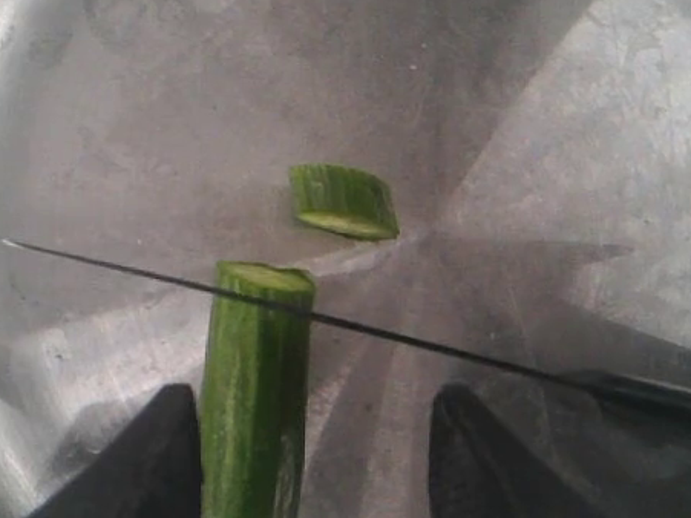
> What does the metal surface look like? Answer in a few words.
Grey, shiny and scuffed
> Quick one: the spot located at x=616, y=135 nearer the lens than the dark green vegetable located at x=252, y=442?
nope
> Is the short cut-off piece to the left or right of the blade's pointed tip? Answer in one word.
Right
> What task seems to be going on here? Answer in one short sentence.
A green vegetable is being cut into pieces with a knife.
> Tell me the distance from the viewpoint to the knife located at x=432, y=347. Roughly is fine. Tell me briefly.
Somewhere near 8 inches.
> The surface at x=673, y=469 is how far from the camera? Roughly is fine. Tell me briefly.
8 inches from the camera.
